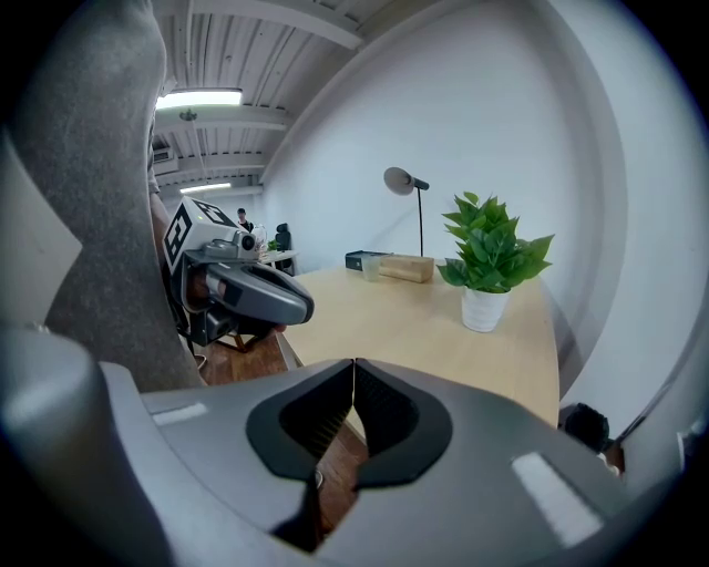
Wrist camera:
- lens-to-surface at [450, 319] distance: 359 millimeters
- the surface at [450, 308] observed depth: 404 millimeters
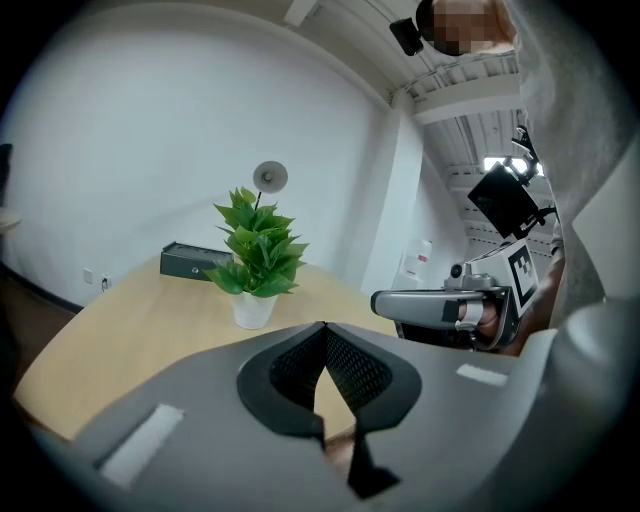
- lens-to-surface at [387, 258] distance: 1325 millimeters
- the surface at [394, 162] observed depth: 1141 millimeters
